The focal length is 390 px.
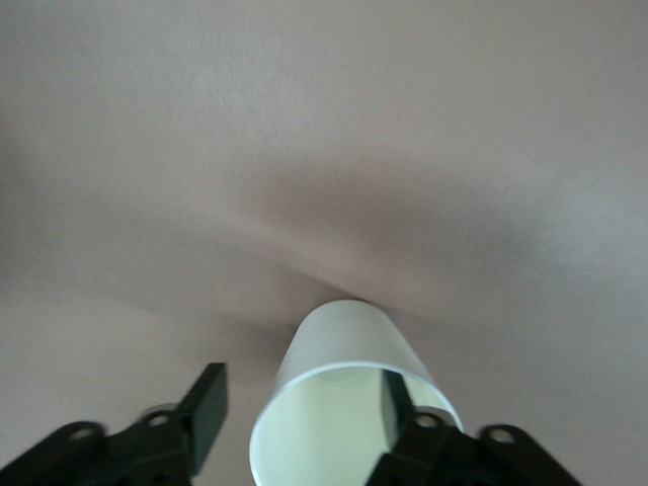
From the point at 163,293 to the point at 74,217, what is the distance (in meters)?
0.059

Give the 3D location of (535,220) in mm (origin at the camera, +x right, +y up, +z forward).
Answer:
(107, 14, 201)

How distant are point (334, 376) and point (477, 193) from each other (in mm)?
126

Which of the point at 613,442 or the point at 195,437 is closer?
the point at 195,437

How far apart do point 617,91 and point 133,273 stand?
0.258m

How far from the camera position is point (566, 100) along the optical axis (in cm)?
18.7

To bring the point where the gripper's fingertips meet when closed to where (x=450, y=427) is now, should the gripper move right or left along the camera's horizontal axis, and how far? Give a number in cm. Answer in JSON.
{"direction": "right", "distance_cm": 4.6}

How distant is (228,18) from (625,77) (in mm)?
187

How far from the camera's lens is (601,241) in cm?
20.4

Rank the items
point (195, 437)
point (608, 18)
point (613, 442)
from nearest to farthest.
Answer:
point (195, 437) → point (608, 18) → point (613, 442)

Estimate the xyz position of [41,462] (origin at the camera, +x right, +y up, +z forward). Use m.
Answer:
(-0.071, -0.053, 0.097)

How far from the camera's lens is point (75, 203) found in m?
0.198

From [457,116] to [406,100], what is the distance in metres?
0.026

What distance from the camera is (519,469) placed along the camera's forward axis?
3.67 inches

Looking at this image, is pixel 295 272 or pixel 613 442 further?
pixel 613 442

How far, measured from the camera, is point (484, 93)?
18.6 cm

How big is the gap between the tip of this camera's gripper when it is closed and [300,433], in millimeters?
24

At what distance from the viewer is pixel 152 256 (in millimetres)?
206

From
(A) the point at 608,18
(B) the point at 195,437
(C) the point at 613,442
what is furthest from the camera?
(C) the point at 613,442

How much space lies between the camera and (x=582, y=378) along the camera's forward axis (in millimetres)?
225

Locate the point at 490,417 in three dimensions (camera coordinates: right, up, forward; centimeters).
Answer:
(9.7, -10.1, 23.1)

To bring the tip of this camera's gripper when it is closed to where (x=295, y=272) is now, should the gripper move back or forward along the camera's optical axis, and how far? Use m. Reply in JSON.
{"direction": "forward", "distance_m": 0.044}

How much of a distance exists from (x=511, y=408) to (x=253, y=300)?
0.164 m

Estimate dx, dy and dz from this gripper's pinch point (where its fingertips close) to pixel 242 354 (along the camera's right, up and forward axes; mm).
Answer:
(-37, 2, 56)

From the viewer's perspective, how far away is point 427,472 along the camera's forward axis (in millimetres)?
87

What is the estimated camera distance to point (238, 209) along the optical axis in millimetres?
199
